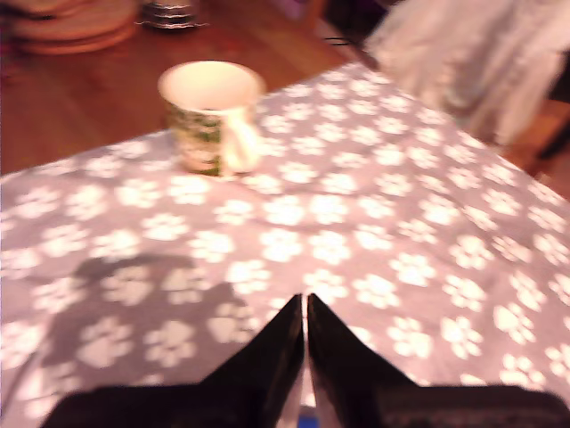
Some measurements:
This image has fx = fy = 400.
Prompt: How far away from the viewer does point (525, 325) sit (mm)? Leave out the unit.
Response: 315

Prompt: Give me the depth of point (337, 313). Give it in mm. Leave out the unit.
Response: 306

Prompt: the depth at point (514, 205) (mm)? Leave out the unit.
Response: 408

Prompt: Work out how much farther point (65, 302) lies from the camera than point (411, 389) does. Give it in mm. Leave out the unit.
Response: 234

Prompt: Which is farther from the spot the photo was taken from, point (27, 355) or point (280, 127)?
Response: point (280, 127)

